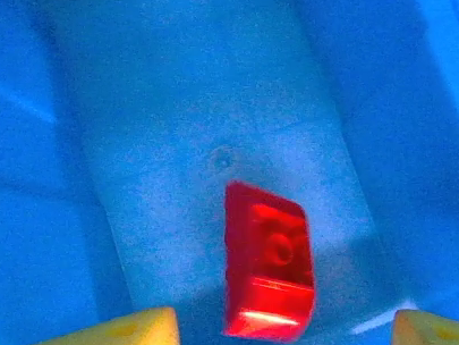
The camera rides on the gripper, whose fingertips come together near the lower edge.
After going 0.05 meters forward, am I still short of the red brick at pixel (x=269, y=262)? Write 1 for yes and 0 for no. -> 1
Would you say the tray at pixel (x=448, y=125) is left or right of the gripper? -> right
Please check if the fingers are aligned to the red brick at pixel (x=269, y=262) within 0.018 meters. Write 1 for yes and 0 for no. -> 0
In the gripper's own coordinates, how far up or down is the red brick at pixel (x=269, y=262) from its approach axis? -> down 0.038 meters
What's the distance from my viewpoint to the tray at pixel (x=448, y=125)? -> 0.130 meters
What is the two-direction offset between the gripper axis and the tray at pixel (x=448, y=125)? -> right 0.048 meters, up 0.025 meters
